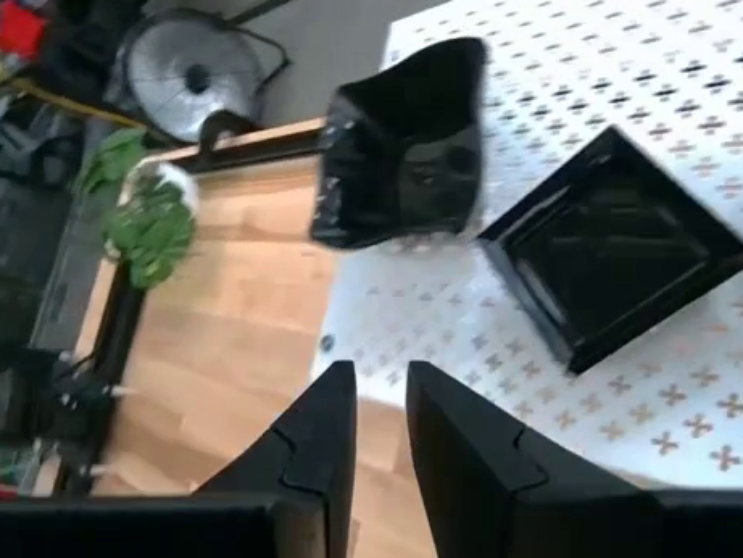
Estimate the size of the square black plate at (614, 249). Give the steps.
Real span ≈ 6.3 cm
Edge pixels: (558, 167), (663, 319)
Span in pixels = √((663 - 558)² + (319 - 167)²) = 185 px
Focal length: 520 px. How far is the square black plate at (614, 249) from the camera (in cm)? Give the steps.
Distance = focal length × real span / span in pixels = 520 × 6.3 / 185 = 17.7 cm
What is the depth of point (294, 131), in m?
0.56
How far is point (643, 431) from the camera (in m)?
0.17
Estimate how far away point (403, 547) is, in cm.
37.1
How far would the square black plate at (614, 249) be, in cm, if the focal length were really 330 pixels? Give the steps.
Distance = focal length × real span / span in pixels = 330 × 6.3 / 185 = 11.2 cm
